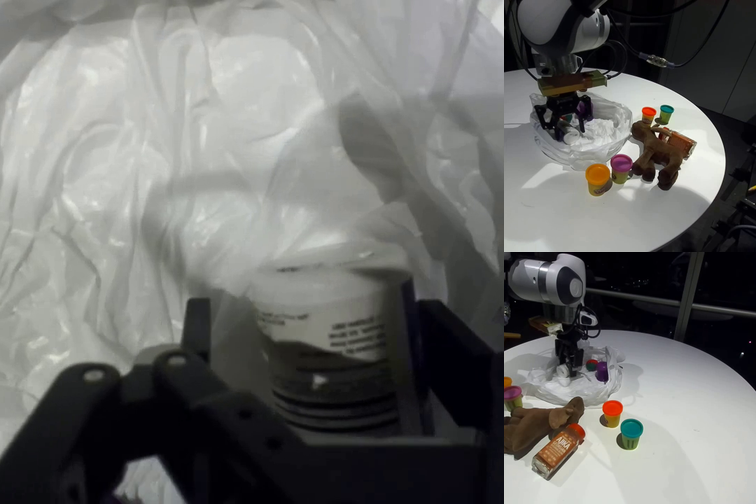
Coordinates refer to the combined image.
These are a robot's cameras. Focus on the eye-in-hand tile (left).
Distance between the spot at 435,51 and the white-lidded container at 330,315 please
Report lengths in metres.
0.070 metres.
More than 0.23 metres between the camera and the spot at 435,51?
No.
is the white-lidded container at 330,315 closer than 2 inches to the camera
No.
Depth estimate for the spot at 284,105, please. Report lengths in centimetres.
16.8 centimetres.
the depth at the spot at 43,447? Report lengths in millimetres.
89 millimetres.
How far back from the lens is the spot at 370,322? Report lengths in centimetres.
13.1 centimetres.
